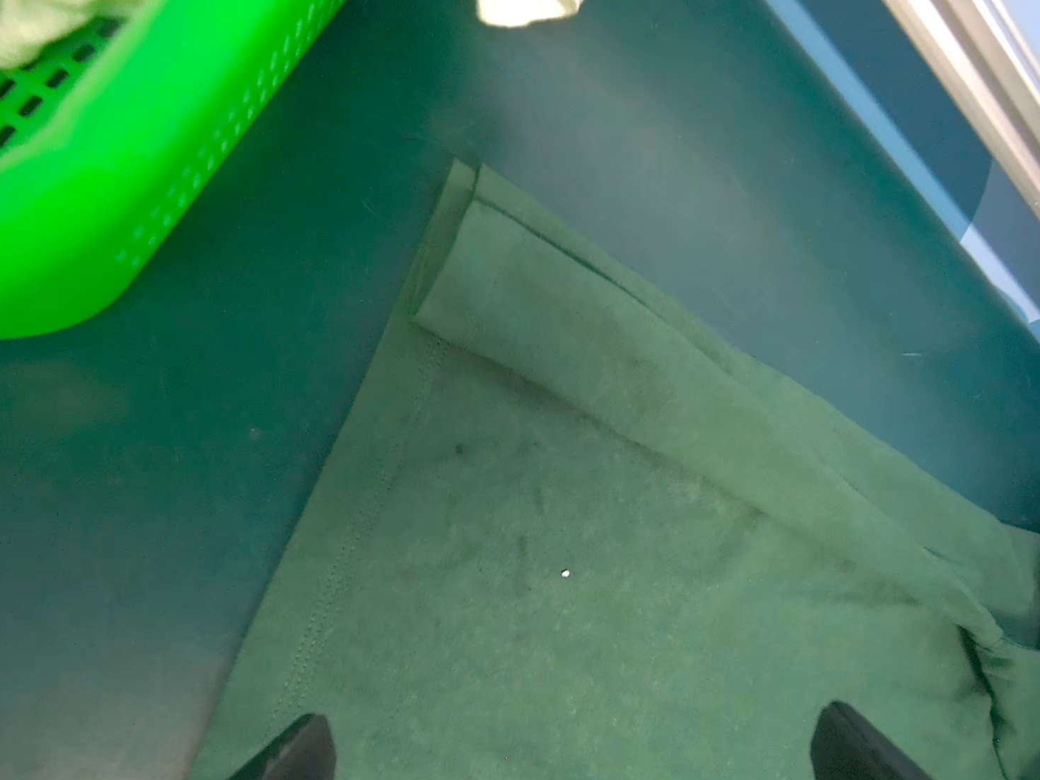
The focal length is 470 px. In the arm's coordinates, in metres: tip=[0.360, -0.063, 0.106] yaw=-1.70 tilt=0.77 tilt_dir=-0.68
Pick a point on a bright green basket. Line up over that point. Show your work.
Bright green basket: at (29, 239)
Spot straight below the gripper: (447, 620)
Gap right in the picture ≈ -0.086 m
Gap up in the picture ≈ 0.073 m
Picture right, in the arm's axes = (cos(yaw), sin(yaw)) = (cos(-1.70), sin(-1.70)) = (-0.129, -0.992)
Picture up, in the arm's axes = (-sin(yaw), cos(yaw)) = (0.992, -0.129)
Move = gap right × picture right + gap up × picture up = -0.086 × (-0.129, -0.992) + 0.073 × (0.992, -0.129) = (0.084, 0.076) m
Target = tip + move = (0.360, -0.063) + (0.084, 0.076) = (0.444, 0.013) m
Length of the move = √(0.084² + 0.076²) = 0.113 m
Lined up before moving (within 0.02 m)? 0.113 ≥ 0.02, so no
